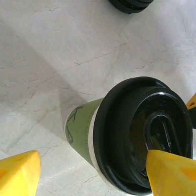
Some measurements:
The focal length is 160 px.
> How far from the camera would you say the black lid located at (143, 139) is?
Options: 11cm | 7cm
11cm
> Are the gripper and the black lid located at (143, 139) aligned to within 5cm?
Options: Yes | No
Yes
